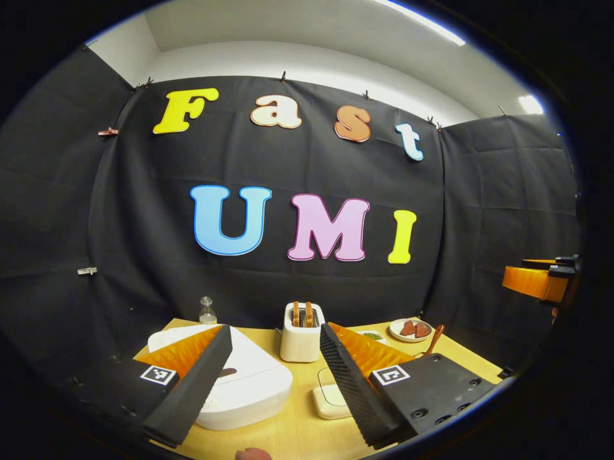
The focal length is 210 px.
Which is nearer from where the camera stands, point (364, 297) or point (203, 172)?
point (203, 172)

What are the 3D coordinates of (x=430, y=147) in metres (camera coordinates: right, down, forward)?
(0.721, -0.516, 0.917)

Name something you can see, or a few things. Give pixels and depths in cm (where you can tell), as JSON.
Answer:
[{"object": "white rice cooker", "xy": [246, 383]}, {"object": "rice box", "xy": [332, 399]}, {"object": "plate", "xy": [411, 329], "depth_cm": 68.3}]

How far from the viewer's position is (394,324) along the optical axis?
740 mm

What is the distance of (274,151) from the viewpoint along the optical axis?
30.96 inches

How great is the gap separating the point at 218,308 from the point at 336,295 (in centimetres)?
50.4

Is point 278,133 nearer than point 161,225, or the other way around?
point 161,225

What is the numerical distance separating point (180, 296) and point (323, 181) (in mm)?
813

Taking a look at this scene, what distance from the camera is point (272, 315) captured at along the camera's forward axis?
80.2 cm

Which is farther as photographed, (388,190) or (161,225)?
(388,190)

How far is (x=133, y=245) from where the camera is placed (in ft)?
2.018

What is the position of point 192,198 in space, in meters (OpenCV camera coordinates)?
(-0.441, -0.145, 0.700)

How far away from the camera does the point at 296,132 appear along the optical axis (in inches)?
31.83

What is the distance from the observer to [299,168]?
816 mm

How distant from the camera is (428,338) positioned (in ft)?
2.008

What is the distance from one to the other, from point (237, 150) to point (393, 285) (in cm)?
96.4

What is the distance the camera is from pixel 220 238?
2.402 ft

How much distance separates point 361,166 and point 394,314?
2.657ft
